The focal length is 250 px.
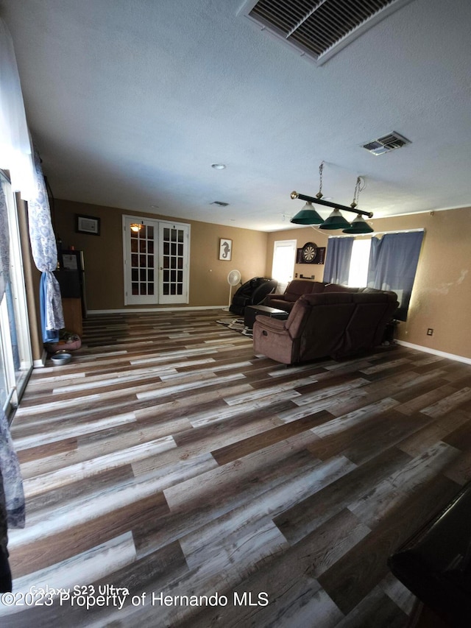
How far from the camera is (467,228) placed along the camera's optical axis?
156 inches

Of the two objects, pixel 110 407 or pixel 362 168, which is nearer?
pixel 110 407

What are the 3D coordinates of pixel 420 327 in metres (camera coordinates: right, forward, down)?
(3.45, 4.57, 0.26)

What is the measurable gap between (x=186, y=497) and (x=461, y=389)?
11.3 ft

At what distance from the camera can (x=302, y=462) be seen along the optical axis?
1714 millimetres

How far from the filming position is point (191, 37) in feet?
4.33

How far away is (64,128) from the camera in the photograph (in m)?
2.30

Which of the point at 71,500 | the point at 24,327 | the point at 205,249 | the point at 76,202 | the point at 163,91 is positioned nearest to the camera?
the point at 71,500

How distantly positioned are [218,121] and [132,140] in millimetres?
979

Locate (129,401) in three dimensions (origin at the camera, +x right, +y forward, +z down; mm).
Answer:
(-995, 2314, 825)

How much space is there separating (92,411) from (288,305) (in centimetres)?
462

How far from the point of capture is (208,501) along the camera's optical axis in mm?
1403

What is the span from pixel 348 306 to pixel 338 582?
295 cm

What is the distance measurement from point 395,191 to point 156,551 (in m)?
4.58

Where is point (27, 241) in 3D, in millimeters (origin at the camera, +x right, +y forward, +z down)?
(-2258, 2668, -791)

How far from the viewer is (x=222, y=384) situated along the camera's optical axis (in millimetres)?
2732

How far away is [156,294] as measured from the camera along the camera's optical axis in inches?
256

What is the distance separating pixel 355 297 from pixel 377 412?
5.62 ft

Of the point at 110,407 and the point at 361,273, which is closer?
the point at 110,407

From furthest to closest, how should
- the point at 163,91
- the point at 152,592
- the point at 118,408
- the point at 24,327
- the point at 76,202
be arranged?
1. the point at 76,202
2. the point at 24,327
3. the point at 118,408
4. the point at 163,91
5. the point at 152,592

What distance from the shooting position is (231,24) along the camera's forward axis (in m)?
1.23

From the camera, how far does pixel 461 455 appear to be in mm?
1870

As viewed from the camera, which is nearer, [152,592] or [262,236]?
[152,592]
